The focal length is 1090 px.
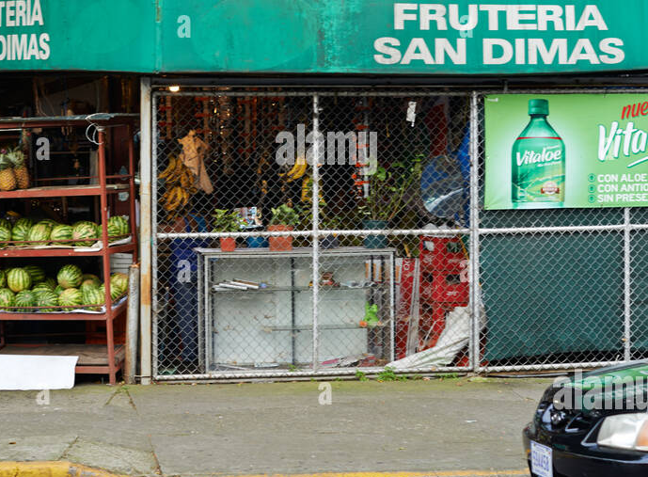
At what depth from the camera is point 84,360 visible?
10.2m

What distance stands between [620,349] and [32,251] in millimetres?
5696

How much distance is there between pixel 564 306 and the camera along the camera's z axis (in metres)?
10.6

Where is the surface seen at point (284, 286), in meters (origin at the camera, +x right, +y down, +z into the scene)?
(-0.38, 0.46, 10.47)

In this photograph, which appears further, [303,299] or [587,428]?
[303,299]

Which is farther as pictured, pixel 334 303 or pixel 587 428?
pixel 334 303

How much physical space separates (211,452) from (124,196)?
3.70m

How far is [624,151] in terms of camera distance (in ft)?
34.8

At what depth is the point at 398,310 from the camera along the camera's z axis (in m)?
10.8

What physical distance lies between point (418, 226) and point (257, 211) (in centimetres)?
163

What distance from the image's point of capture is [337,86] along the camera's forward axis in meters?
10.2

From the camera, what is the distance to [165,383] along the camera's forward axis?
33.4 feet

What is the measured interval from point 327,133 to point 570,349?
318 centimetres

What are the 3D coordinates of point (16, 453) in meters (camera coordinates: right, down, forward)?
(-2.12, 1.47, 7.58)

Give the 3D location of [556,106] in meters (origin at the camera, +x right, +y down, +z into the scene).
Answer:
(2.24, -1.27, 10.49)

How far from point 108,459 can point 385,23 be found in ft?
15.4

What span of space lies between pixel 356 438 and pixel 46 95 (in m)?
5.25

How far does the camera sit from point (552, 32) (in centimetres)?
1018

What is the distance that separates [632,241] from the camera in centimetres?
1074

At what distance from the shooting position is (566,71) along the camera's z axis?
10252 millimetres
